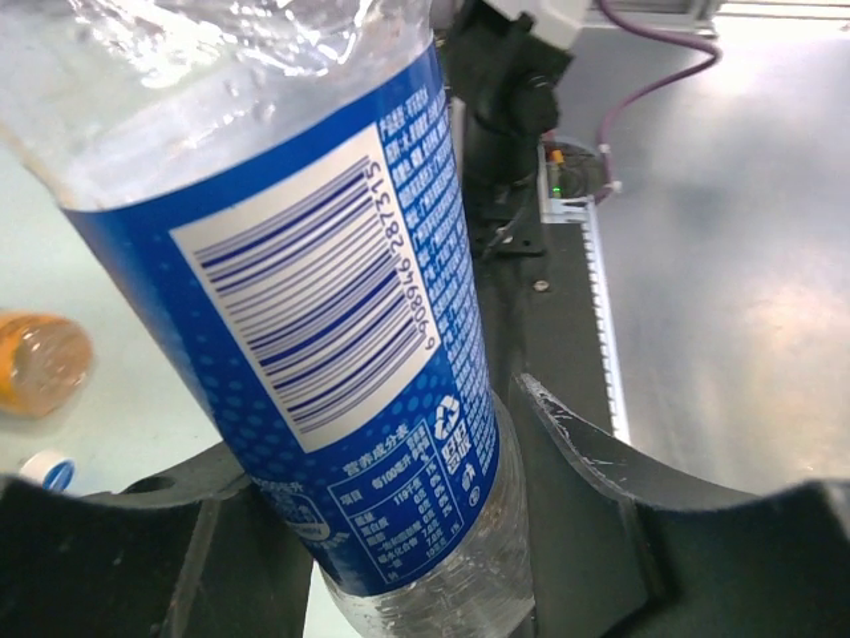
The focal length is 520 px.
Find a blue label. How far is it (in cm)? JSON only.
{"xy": [299, 279], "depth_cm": 5.9}
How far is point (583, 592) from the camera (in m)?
0.079
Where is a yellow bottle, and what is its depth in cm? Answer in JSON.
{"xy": [45, 351], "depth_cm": 33.6}
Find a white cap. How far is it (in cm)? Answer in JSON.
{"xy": [48, 468], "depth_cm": 31.5}
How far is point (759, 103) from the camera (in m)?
0.546
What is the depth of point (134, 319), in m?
0.400
